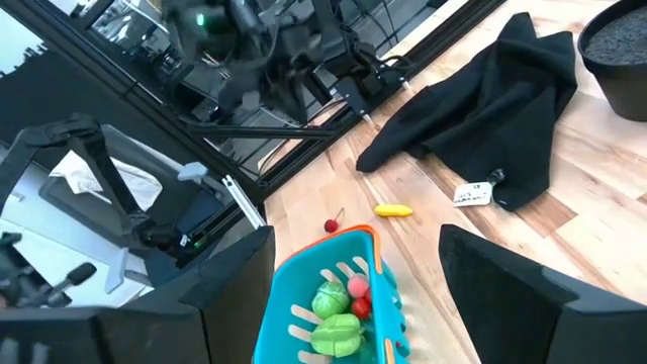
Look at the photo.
Looking at the image, how far left or right of the fingertips is the black cloth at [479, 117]? Use a full sentence.
=> The TCP must translate sideways to align with the black cloth, by 20.5 centimeters to the right.
Horizontal alignment with the small white tag requires moving which way, left or right? Use a full sentence.
=> With the gripper as reference, the small white tag sits to the right.
Report the distance the small white tag lies ahead of the fingertips along the gripper's heading. Use a full sentence.
=> To be level with the small white tag, the gripper must still advance 30.9 centimeters.
Guess how far the black cloth is from the lens. Use a full sentence.
=> The camera sees the black cloth at a depth of 47.0 centimeters.
